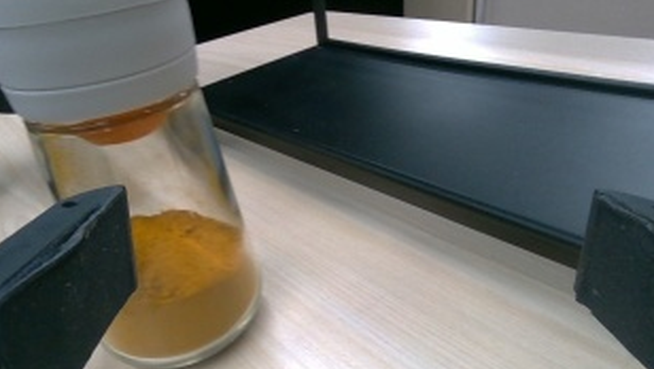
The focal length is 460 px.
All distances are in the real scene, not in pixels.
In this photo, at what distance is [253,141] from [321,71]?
0.427 ft

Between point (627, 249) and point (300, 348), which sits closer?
point (627, 249)

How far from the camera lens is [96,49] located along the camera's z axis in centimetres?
12.3

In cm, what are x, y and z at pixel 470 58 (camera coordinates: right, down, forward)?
(15.1, -13.4, 49.1)

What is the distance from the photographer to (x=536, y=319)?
192 millimetres

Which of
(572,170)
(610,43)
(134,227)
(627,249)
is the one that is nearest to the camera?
(627,249)

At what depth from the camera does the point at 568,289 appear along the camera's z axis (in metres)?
0.205

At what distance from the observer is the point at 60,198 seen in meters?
0.146

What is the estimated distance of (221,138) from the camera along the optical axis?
372mm

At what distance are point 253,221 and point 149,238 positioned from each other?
0.379 ft

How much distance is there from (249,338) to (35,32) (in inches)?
5.45

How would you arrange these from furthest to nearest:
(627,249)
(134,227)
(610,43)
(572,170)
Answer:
(610,43), (572,170), (134,227), (627,249)

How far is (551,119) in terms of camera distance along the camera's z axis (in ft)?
1.045

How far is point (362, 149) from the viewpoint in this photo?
307mm

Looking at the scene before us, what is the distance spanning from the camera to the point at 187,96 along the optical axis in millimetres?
151

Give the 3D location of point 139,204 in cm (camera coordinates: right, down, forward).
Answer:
(-6.1, 0.6, 14.7)

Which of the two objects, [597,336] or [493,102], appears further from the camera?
[493,102]

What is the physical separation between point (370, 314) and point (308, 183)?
11.9 centimetres

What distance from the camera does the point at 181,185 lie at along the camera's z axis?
0.506ft

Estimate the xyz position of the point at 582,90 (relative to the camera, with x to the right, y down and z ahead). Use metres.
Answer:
(0.194, -0.072, 0.355)

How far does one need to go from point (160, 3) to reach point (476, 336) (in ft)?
0.546

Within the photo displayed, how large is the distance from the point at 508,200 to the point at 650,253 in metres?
0.172

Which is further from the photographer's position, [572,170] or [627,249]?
[572,170]
